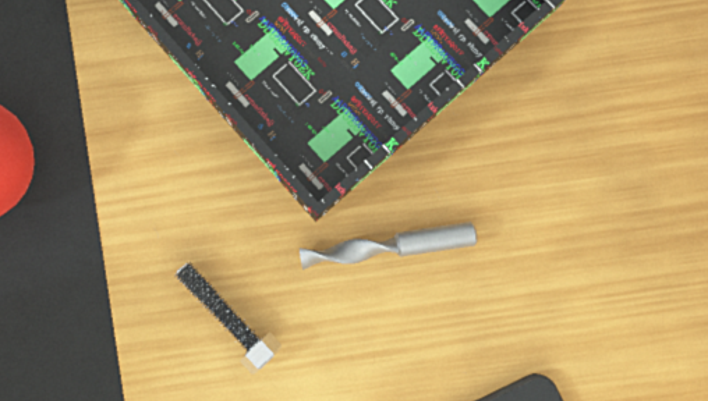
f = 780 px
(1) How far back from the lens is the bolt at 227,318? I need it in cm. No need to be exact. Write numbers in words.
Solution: forty centimetres
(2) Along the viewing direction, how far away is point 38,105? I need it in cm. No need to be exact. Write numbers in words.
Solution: forty-two centimetres
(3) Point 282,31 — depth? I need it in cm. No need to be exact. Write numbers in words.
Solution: forty-three centimetres
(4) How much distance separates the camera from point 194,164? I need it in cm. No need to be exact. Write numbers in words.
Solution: forty-two centimetres
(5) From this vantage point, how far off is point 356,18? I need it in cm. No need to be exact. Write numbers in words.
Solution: forty-three centimetres
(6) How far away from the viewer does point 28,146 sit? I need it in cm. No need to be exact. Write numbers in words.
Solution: thirty-eight centimetres
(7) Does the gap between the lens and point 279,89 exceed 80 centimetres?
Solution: no
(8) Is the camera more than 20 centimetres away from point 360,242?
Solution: yes
